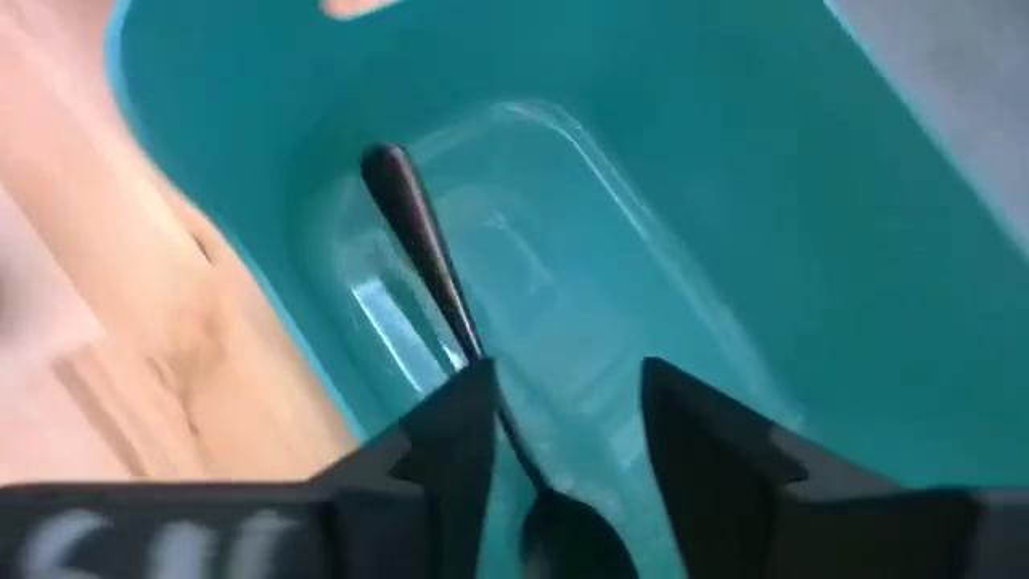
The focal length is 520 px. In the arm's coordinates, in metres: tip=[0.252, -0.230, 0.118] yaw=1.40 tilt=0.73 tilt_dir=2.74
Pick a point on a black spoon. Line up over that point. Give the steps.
Black spoon: pixel (573, 547)
Spot straight below the gripper: (488, 429)
Gap right in the picture ≈ 0.029 m
Gap up in the picture ≈ -0.043 m
Picture right, in the arm's axes = (cos(yaw), sin(yaw)) = (cos(1.40), sin(1.40)) = (0.170, 0.985)
Picture up, in the arm's axes = (-sin(yaw), cos(yaw)) = (-0.985, 0.170)
Move = gap right × picture right + gap up × picture up = 0.029 × (0.170, 0.985) + (-0.043) × (-0.985, 0.170) = (0.047, 0.021) m
New position = tip + move = (0.252, -0.230) + (0.047, 0.021) = (0.299, -0.209) m
Length of the move = √(0.047² + 0.021²) = 0.051 m
Lined up to begin with (within 0.02 m)? 0.051 ≥ 0.02, so no
